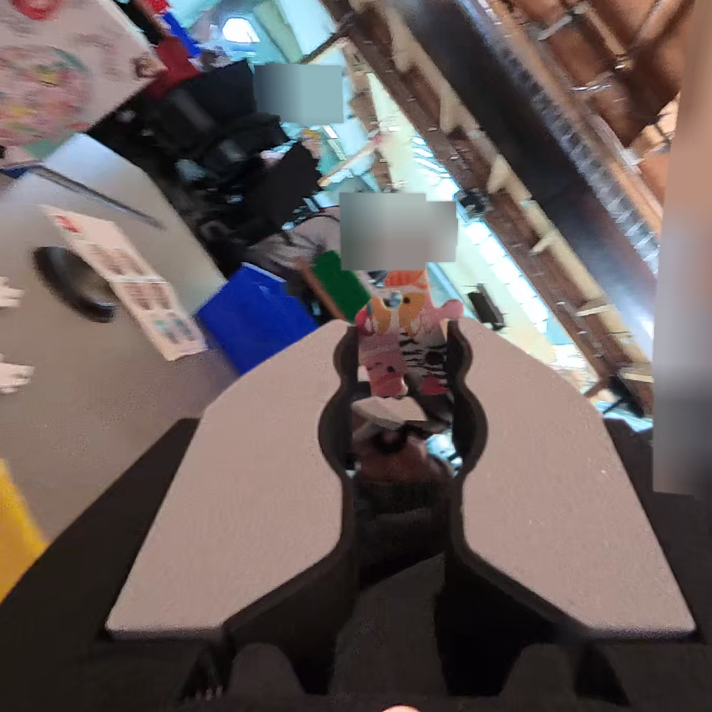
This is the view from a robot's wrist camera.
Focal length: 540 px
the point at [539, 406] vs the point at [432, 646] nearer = the point at [539, 406]
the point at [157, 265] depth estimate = 807 millimeters
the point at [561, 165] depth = 4353 millimeters
